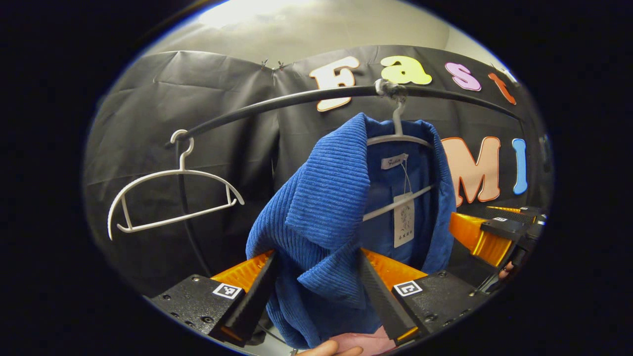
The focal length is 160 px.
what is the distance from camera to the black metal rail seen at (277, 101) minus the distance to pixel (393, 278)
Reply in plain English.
Depth-wise, the black metal rail seen at (277, 101) exceeds pixel (393, 278) by 10.4 cm.

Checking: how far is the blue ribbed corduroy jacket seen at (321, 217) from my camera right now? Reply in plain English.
The distance between the lens and the blue ribbed corduroy jacket seen at (321, 217) is 10.2 cm.

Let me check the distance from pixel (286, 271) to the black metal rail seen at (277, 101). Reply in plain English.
Going straight from pixel (286, 271) to the black metal rail seen at (277, 101) covers 22.5 cm.

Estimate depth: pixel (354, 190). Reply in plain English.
In camera coordinates, pixel (354, 190) has a depth of 10.2 cm.

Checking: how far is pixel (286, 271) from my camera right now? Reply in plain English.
The camera is separated from pixel (286, 271) by 12.8 cm.

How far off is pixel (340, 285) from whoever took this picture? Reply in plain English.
The z-distance from the camera to pixel (340, 285) is 10.6 cm.

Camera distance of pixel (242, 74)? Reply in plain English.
The camera's distance to pixel (242, 74) comes out to 58.6 cm.

